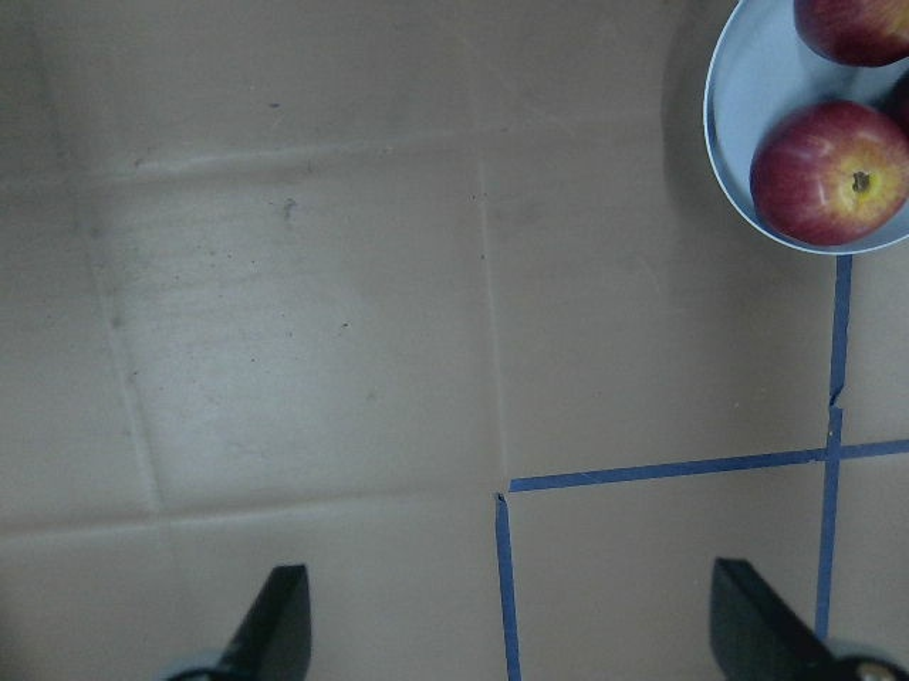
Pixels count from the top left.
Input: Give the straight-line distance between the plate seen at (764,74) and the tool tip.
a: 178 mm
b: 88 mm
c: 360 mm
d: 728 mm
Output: c
